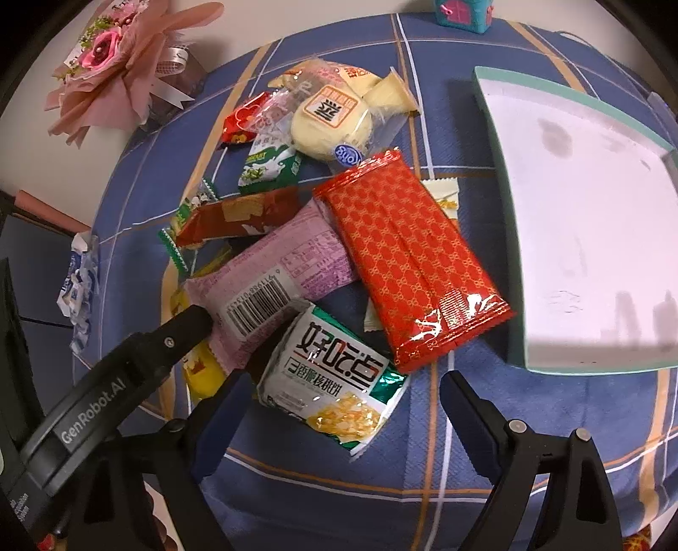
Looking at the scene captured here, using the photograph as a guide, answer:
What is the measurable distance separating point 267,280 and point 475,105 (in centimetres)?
25.5

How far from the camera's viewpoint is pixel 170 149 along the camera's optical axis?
331 mm

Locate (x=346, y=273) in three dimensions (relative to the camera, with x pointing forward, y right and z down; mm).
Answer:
(160, 2, -15)

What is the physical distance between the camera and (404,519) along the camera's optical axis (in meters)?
0.130

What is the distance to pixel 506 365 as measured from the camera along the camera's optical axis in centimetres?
13.8

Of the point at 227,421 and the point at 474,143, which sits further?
the point at 474,143

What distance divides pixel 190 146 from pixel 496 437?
1.542 feet

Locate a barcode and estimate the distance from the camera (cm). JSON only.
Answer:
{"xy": [273, 282], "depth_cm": 15.2}

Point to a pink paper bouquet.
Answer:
[115,59]

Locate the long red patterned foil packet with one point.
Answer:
[407, 259]

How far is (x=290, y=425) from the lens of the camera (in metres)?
0.170

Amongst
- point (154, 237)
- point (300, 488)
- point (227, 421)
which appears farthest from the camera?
point (154, 237)

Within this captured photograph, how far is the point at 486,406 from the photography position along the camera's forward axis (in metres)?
0.076

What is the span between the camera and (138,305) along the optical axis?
25.5 cm

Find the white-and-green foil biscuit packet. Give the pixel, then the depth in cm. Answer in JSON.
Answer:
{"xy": [329, 369], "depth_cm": 13.9}

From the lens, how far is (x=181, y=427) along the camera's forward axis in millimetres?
65

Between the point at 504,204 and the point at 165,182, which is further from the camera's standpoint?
the point at 165,182

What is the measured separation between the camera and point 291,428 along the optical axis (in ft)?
0.555

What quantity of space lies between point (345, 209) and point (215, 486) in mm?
260

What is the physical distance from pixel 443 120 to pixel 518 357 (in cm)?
20.9

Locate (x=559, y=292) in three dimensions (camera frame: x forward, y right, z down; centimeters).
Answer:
(13.3, 14.7, -0.4)
